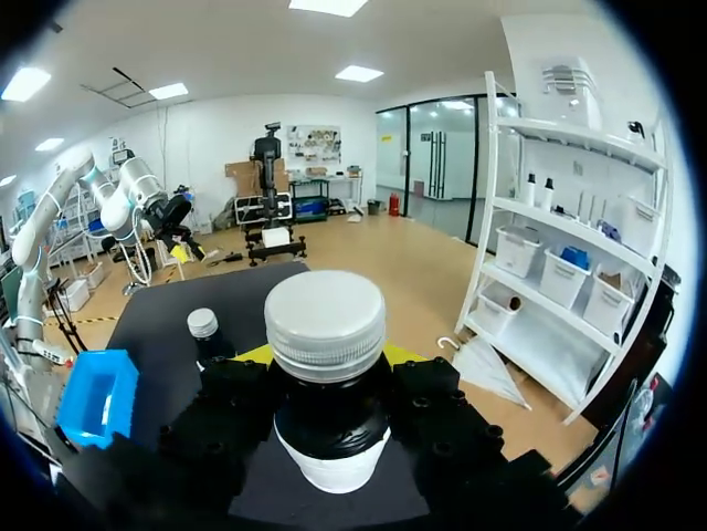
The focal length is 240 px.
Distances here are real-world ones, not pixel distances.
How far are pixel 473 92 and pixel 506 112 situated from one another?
0.61 meters

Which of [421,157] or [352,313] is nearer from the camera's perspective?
[352,313]

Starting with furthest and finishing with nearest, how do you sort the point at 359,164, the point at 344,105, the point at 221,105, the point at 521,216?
the point at 359,164 → the point at 344,105 → the point at 221,105 → the point at 521,216

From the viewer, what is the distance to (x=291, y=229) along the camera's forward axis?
303.5cm

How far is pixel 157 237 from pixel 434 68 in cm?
375.1

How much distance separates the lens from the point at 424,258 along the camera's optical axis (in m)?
2.77

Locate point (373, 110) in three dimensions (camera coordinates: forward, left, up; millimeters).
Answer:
(4452, -759, 3334)

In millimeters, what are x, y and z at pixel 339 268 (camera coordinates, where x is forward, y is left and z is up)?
(2545, 5, -104)

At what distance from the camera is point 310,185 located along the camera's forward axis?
4.39 metres

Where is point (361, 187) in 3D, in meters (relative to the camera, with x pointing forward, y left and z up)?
(5.014, -0.480, 1.577)

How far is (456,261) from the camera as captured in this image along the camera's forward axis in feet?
8.78

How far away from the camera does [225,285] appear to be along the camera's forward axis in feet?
2.28

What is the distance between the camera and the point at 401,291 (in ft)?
6.97

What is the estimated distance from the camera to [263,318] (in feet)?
1.85

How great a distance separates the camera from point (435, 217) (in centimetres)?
383.1

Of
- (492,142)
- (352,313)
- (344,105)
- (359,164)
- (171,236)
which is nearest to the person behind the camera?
(352,313)

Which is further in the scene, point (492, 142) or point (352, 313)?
point (492, 142)

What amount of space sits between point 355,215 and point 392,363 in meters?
4.50

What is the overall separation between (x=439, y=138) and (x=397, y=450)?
412.8cm

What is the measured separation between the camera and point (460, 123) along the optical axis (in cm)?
282.8

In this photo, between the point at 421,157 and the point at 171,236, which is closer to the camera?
the point at 171,236

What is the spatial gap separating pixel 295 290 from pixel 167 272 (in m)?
3.05

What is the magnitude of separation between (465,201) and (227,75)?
4.13 meters
